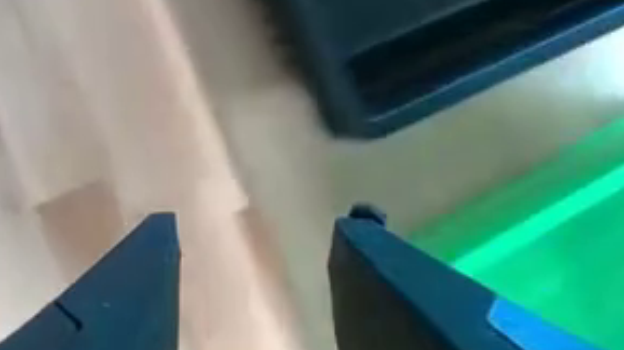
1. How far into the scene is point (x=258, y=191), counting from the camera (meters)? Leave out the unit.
0.375
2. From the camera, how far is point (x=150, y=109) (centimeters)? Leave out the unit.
35.1
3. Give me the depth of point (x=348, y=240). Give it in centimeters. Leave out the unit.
9.8
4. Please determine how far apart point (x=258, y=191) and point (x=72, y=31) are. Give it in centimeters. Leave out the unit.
12.8
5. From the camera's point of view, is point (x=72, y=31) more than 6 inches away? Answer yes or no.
yes
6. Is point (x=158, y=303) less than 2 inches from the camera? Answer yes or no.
no
